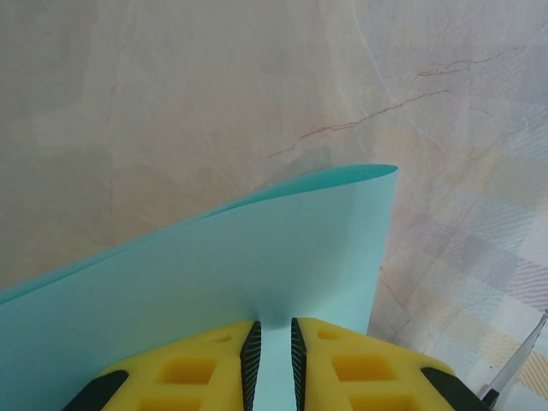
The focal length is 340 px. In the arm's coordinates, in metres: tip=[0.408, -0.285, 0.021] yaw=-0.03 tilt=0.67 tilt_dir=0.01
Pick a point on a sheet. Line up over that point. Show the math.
Sheet: pixel (257, 257)
Spot straight below the gripper: (267, 330)
Offset right in the image ≈ -0.004 m
Offset up in the image ≈ 0.026 m
Image right, in the arm's axes = (cos(yaw), sin(yaw)) = (cos(-0.03), sin(-0.03)) = (1.000, -0.030)
Image up, in the arm's axes = (-sin(yaw), cos(yaw)) = (0.030, 1.000)
Move = offset right · image right + offset up · image up = -0.004 · (1.000, -0.030) + 0.026 · (0.030, 1.000) = (-0.003, 0.026) m
Goal = tip + move = (0.408, -0.285) + (-0.003, 0.026) = (0.405, -0.259) m
Distance to move = √((-0.003)² + 0.026²) = 0.026 m
Lined up already (within 0.02 m)? 0.026 ≥ 0.02, so no
